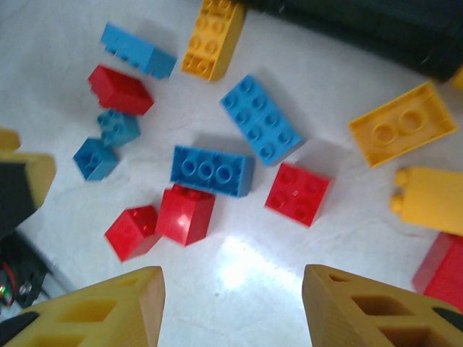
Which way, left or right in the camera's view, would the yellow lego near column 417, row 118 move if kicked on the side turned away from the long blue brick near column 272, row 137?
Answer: left
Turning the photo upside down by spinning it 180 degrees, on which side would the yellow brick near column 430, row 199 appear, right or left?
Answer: left
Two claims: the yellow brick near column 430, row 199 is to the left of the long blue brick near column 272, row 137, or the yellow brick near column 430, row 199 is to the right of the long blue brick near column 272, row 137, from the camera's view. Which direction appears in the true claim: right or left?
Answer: right
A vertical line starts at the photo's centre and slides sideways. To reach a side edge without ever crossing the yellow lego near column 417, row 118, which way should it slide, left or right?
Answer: left
